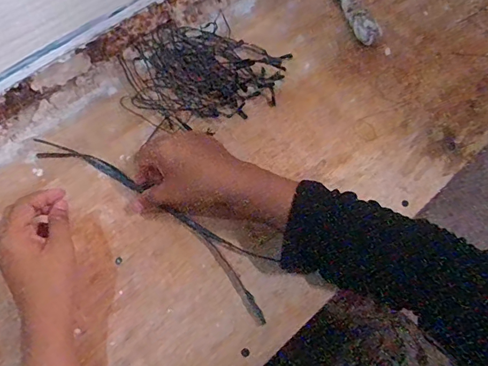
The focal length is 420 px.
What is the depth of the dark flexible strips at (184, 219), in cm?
44.8
